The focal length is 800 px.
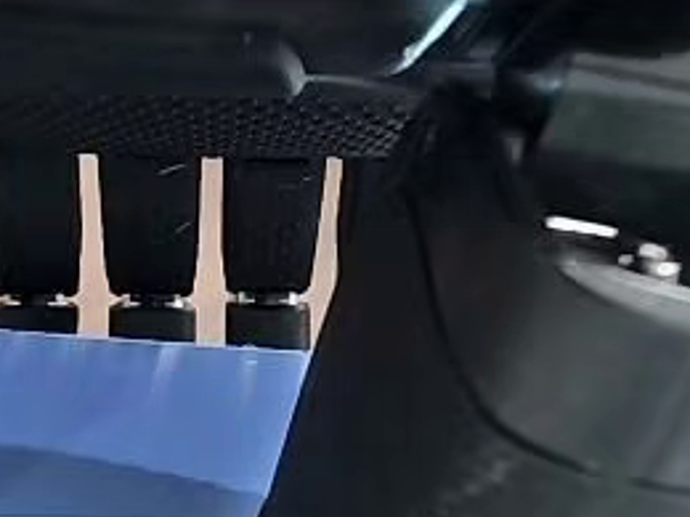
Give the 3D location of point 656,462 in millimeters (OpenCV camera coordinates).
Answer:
(23, 16, 64)

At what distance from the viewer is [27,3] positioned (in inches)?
2.26

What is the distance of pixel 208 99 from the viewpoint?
7.3 cm

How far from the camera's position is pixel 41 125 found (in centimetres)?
8.5

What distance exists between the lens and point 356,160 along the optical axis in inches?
3.90

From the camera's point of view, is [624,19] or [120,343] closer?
[624,19]

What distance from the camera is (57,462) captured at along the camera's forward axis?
0.290 feet

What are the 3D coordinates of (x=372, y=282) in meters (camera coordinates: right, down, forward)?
(0.002, 0.002, 0.070)

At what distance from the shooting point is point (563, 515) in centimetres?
6.6

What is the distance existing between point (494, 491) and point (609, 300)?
18 millimetres

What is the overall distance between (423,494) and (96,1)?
4.6cm

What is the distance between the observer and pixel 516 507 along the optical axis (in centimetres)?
6.6

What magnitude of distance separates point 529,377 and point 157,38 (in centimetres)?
3.8

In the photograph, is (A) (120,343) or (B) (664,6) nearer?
(B) (664,6)

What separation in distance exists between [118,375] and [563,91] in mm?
66

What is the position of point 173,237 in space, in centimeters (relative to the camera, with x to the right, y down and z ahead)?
(-2.7, -0.3, 12.5)

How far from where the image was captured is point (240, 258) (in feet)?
0.433

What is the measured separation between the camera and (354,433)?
0.233 ft

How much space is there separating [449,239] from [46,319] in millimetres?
81
